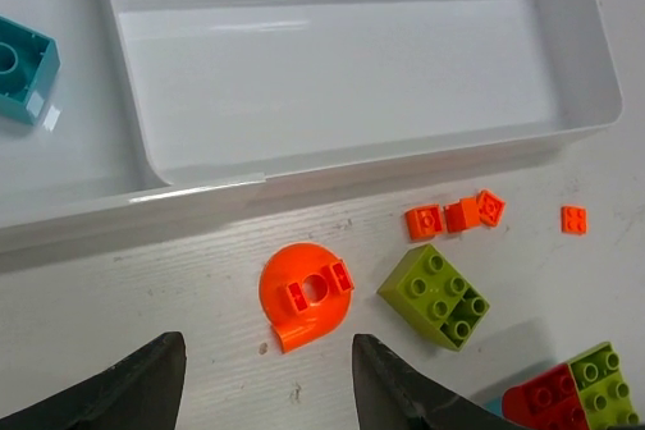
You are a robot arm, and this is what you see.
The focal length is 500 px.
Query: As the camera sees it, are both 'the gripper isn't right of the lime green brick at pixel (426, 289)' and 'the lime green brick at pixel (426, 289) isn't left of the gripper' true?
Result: yes
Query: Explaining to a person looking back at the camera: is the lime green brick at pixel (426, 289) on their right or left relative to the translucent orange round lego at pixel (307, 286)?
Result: left
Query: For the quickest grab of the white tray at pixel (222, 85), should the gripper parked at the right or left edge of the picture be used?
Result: left
